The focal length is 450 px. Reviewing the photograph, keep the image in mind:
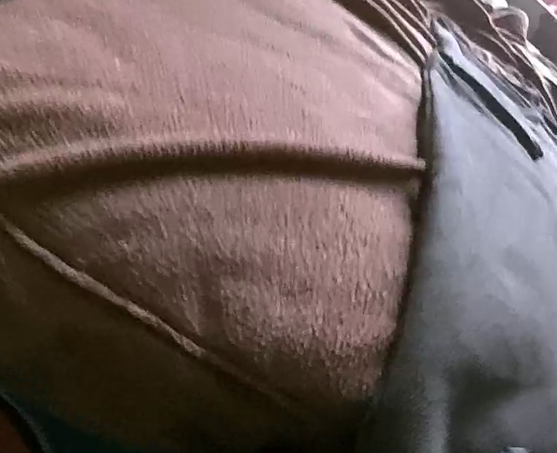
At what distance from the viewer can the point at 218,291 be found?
0.353 feet

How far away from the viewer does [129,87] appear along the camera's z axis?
5.36 inches

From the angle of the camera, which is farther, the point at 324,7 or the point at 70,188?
the point at 324,7

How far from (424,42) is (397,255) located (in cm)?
41.1

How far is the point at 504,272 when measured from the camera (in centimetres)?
17.0

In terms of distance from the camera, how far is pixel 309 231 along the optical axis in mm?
134

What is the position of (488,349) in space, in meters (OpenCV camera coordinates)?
(0.069, 0.039, 0.132)

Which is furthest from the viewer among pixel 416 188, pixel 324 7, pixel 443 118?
pixel 324 7

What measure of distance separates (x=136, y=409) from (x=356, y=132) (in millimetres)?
151

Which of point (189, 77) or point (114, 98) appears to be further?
point (189, 77)

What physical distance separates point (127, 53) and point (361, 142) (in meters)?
0.106

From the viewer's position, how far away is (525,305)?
0.163 metres

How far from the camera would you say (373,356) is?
11.6 cm

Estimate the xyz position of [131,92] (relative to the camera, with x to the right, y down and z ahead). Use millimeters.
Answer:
(-48, -44, 135)

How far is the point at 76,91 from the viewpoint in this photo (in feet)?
0.401

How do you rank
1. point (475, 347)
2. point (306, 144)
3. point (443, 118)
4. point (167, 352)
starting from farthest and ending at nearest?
1. point (443, 118)
2. point (306, 144)
3. point (475, 347)
4. point (167, 352)

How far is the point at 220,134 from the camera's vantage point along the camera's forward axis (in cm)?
13.6

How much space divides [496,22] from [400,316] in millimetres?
957

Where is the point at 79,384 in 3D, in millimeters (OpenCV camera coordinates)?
(-47, 32, 92)

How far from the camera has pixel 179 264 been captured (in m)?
0.107

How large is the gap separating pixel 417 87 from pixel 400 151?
0.415 feet

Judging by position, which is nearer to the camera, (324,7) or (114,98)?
(114,98)
